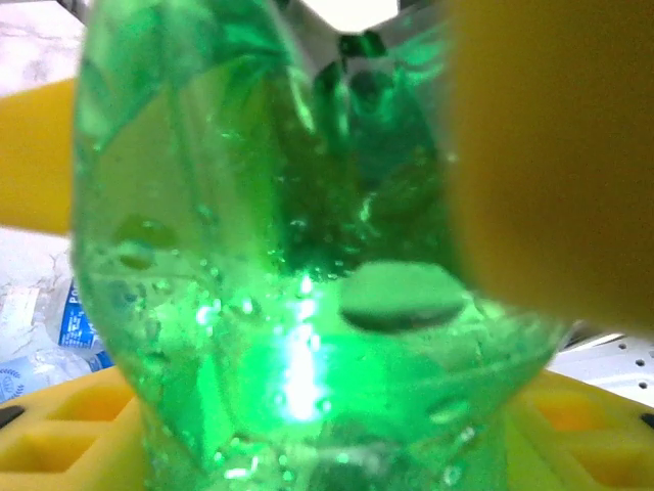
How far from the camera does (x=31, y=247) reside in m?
0.399

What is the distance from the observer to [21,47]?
0.535 m

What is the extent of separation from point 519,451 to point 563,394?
20mm

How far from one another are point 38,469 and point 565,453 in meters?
0.074

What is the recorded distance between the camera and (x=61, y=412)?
0.209ft

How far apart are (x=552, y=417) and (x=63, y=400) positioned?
0.082 m

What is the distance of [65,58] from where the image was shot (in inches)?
22.28

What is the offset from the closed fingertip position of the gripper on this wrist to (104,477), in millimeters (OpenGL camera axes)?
(-29, 1, 46)

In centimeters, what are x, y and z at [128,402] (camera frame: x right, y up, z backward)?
(-3.5, -2.8, -7.0)

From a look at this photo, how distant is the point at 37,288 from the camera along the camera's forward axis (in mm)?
370

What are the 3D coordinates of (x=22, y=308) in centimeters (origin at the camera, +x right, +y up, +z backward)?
(-25.0, -5.3, -32.7)

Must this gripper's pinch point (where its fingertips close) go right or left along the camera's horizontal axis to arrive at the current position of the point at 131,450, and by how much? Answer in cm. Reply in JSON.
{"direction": "left", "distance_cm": 2.8}

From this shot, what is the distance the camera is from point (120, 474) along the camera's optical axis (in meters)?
0.050

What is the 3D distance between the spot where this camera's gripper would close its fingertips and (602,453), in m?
0.055

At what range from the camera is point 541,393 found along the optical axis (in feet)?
0.229

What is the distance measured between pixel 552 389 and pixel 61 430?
0.080 meters

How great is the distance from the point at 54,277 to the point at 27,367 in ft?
0.405

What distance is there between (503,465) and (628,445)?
0.059 ft

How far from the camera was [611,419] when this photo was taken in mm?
62

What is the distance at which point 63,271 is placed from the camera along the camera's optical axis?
403 millimetres

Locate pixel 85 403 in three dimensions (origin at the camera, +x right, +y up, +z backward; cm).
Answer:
(-4.1, -2.7, -6.7)
